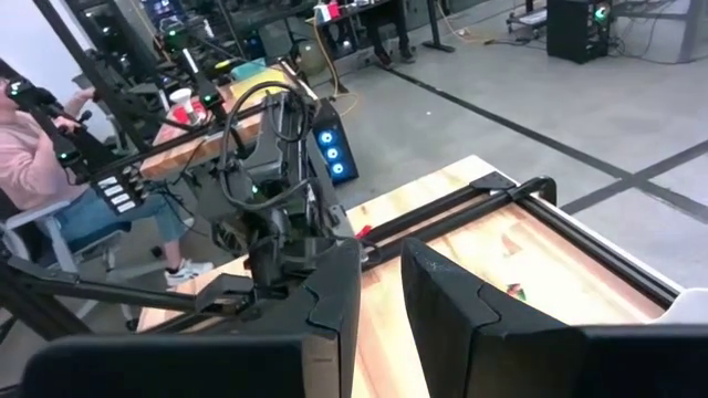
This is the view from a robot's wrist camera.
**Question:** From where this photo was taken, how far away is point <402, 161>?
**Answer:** 253 cm

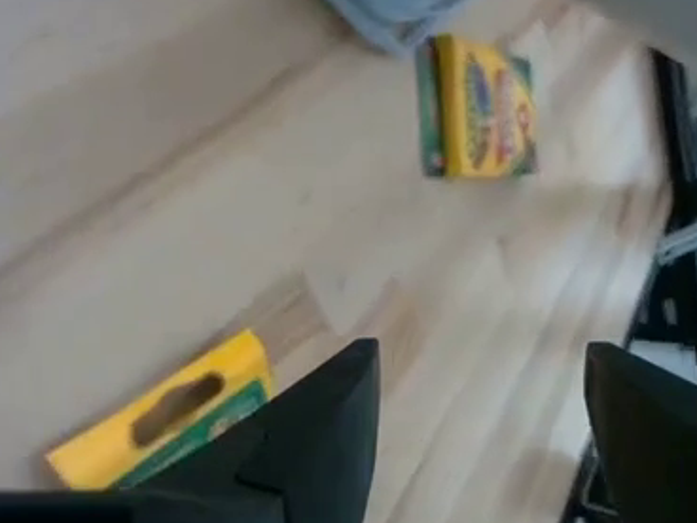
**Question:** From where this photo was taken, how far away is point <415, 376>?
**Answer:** 30 cm

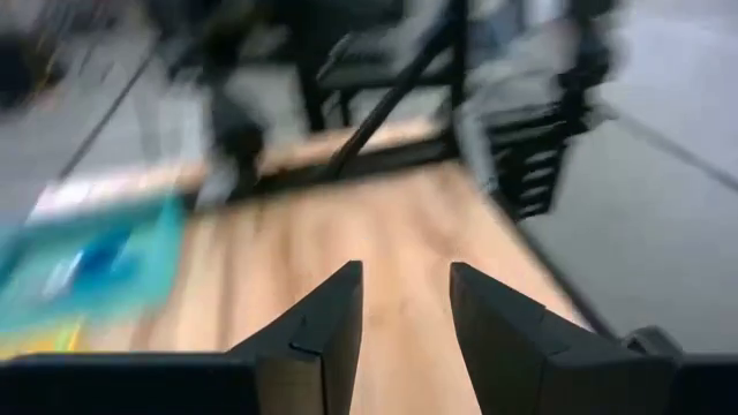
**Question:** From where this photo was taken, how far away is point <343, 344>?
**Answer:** 8 cm

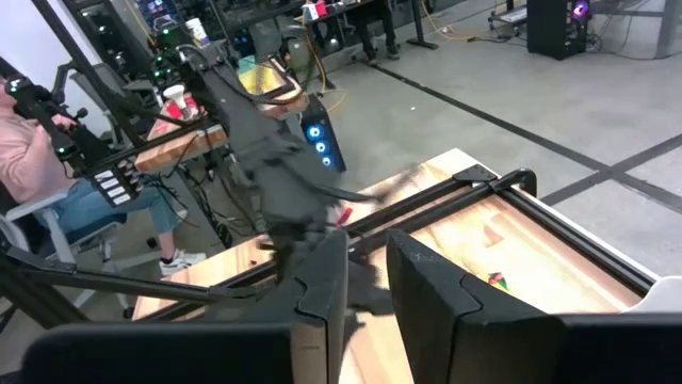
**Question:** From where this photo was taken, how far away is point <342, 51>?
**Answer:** 476 cm

